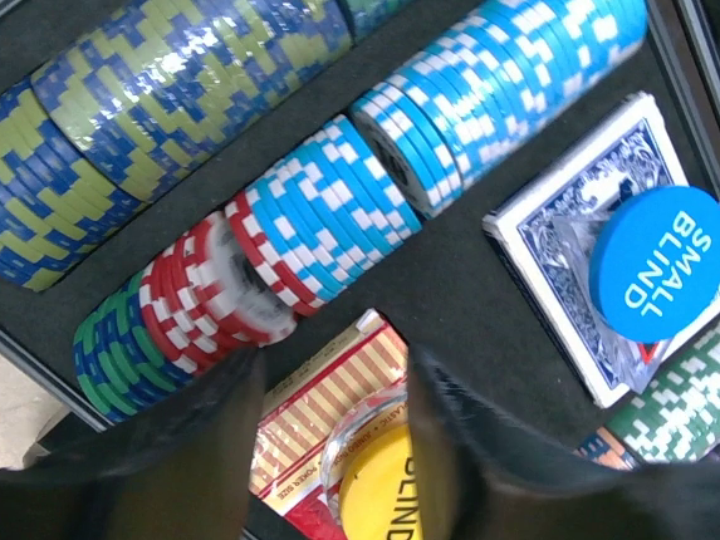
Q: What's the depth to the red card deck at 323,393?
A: 15.9 centimeters or so.
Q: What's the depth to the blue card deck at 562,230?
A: 16.3 centimeters or so.
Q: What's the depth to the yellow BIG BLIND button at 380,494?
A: 15.7 centimeters or so.
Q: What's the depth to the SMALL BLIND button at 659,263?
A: 16.1 centimeters or so.
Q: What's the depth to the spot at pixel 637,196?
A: 15.8 centimeters or so.
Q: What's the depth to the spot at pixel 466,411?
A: 9.5 centimeters or so.
